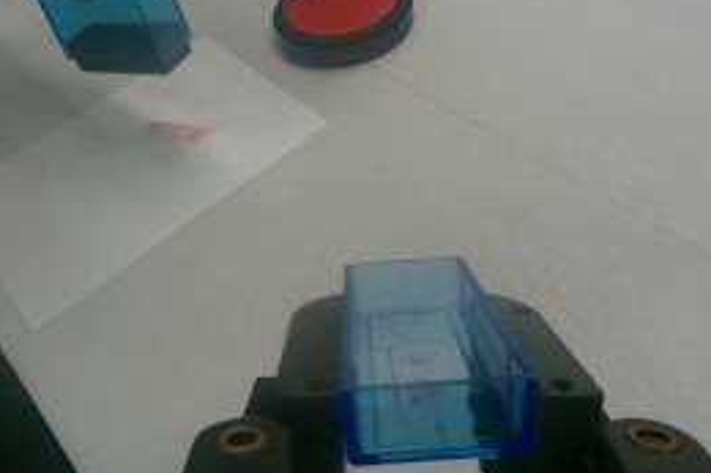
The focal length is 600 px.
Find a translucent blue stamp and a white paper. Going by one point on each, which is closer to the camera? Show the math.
Translucent blue stamp: at (427, 403), depth: about 7.5 cm
White paper: at (69, 209), depth: about 25.8 cm
Compare the depths: 7.5 < 25.8
Closer to the camera: translucent blue stamp
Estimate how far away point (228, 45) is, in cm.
30.4
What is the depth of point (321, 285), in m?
0.216
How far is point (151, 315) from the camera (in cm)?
22.1
